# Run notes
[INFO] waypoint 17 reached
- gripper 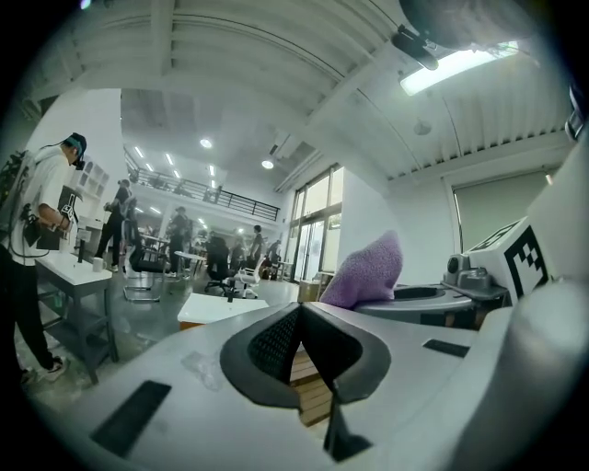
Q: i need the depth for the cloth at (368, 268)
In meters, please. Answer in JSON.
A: {"estimate_m": 0.1}
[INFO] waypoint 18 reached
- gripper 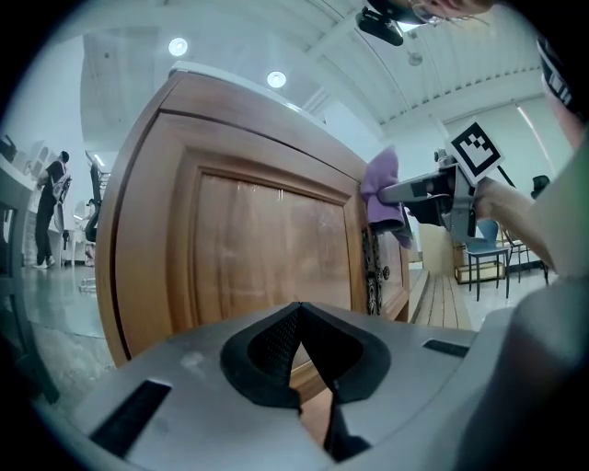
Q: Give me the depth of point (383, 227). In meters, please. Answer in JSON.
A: {"estimate_m": 0.2}
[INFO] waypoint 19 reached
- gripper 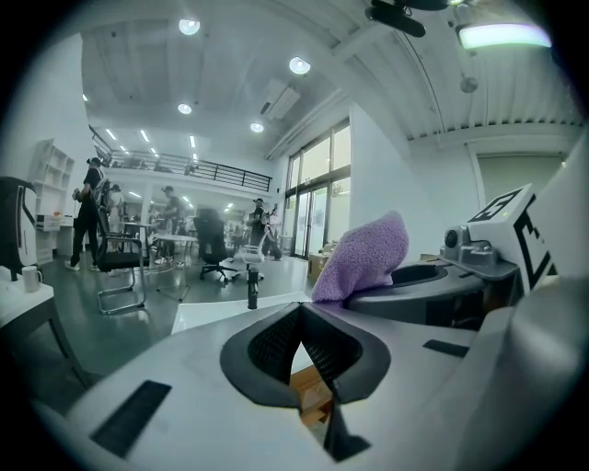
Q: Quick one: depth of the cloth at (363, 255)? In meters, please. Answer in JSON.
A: {"estimate_m": 0.1}
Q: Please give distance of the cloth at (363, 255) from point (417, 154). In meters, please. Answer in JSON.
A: {"estimate_m": 2.9}
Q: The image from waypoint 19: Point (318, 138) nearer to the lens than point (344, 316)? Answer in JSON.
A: {"estimate": false}
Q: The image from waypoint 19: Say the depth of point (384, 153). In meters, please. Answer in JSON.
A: {"estimate_m": 2.2}
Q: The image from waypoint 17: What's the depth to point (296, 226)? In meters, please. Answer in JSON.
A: {"estimate_m": 5.8}
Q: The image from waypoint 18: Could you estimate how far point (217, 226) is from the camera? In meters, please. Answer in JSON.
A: {"estimate_m": 0.1}
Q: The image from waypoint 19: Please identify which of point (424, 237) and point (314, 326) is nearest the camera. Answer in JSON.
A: {"estimate": "point (314, 326)"}
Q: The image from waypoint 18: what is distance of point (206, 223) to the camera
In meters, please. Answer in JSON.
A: {"estimate_m": 0.1}
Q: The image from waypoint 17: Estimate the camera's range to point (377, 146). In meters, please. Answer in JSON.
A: {"estimate_m": 1.6}
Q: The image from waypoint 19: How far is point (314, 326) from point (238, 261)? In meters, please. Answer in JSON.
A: {"estimate_m": 2.2}
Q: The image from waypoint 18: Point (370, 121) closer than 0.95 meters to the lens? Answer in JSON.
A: {"estimate": false}
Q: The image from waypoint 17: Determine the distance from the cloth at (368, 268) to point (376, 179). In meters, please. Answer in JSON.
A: {"estimate_m": 2.6}
